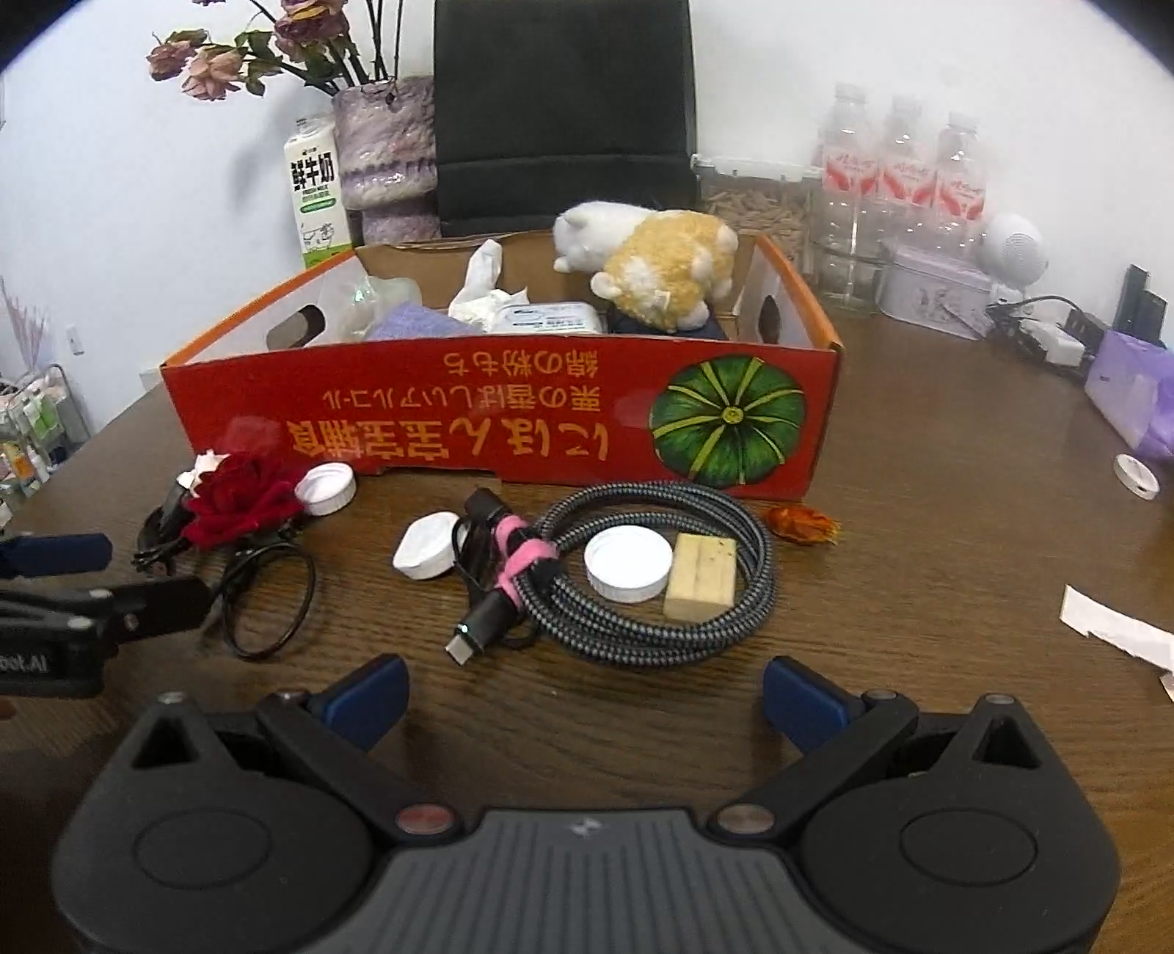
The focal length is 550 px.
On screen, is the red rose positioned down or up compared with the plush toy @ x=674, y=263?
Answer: down
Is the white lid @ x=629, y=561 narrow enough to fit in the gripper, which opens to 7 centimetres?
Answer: yes
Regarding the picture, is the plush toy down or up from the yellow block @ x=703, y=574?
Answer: up
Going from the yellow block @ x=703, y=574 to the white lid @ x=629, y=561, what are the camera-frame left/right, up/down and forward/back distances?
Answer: 2.4 centimetres to the left, 0.4 centimetres up, 0.8 centimetres forward
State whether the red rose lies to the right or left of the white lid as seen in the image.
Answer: left
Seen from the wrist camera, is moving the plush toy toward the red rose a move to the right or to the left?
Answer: left
